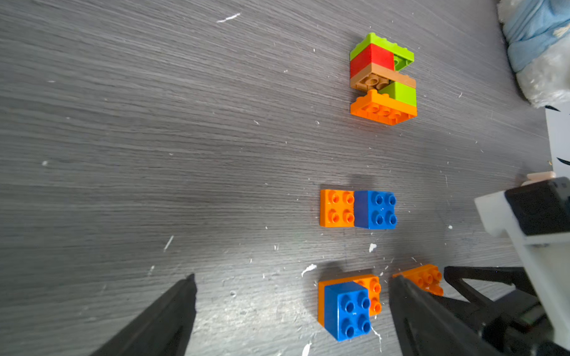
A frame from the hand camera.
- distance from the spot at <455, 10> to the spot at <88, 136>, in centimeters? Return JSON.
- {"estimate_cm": 51.2}
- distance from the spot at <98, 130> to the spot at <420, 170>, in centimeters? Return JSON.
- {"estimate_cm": 31.4}
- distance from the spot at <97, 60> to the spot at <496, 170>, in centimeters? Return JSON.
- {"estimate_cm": 51.5}
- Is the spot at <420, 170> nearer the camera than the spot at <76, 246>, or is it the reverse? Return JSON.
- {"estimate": "spot at <76, 246>"}
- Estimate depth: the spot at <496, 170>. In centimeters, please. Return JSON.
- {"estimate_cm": 33.7}
